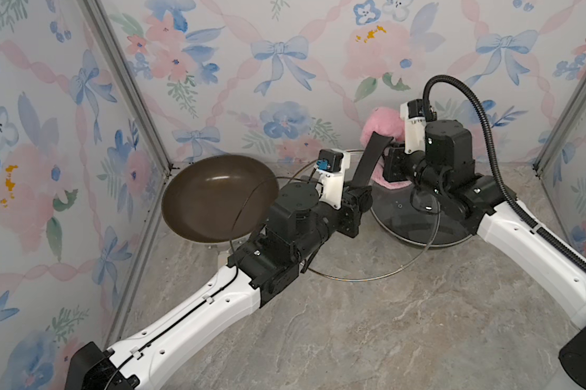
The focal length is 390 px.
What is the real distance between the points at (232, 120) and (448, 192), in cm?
75.5
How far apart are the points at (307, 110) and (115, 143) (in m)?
0.510
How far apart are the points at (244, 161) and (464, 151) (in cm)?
74.7
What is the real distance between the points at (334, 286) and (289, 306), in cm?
12.0
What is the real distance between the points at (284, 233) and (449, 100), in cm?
77.4
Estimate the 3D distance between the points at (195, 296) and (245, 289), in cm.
6.2
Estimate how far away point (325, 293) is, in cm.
96.5
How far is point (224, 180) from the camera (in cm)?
110.4
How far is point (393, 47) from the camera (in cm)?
97.9
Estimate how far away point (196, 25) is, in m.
0.931
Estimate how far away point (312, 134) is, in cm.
118.6
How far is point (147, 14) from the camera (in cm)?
90.4
